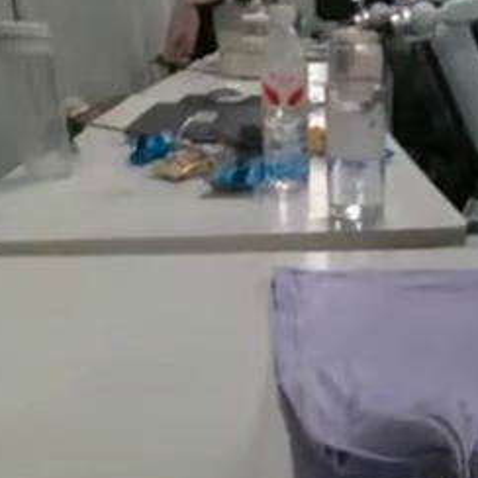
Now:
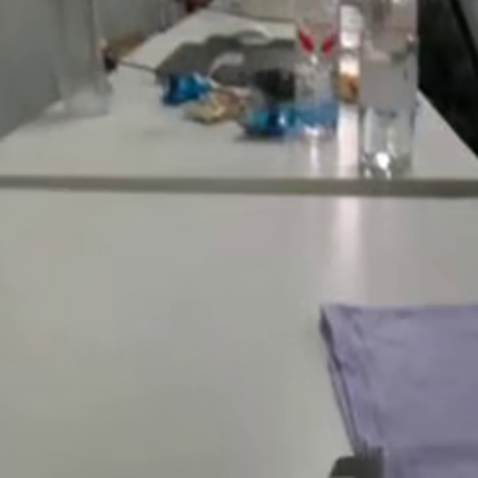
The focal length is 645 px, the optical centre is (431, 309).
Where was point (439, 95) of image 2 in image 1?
[418, 145]
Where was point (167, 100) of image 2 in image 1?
[133, 160]
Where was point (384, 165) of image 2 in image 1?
[355, 216]
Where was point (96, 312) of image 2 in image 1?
[31, 389]
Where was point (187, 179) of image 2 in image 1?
[147, 239]
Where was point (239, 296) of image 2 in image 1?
[192, 364]
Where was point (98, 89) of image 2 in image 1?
[62, 151]
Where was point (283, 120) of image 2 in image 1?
[252, 175]
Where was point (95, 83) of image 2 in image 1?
[58, 145]
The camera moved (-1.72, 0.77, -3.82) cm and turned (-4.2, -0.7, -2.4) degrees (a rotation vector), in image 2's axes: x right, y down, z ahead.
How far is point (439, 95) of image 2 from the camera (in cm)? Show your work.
In image 1: (418, 145)
Lens distortion: small
Corrected for the turn = (418, 145) rotated by (4.2, 0.7, 2.4) degrees = (434, 93)
Shift in x = 434 - 439 = -5 px, too small to triangulate
Depth by eye ≈ 254.2 cm
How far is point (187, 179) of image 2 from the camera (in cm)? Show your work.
In image 1: (147, 239)
Lens distortion: small
Corrected for the turn = (147, 239) rotated by (4.2, 0.7, 2.4) degrees = (157, 179)
Shift in x = 157 - 187 = -30 px
Pixels from centre = 157 - 431 = -274 px
Depth = (focal length * move right - pixels from centre * move ahead) / shift = (645 * (-1.72) - (-274) * (-3.82)) / (-30) = (-1109.4 - 1046.68) / (-30) = -2156.08 / (-30) = 71.9 cm
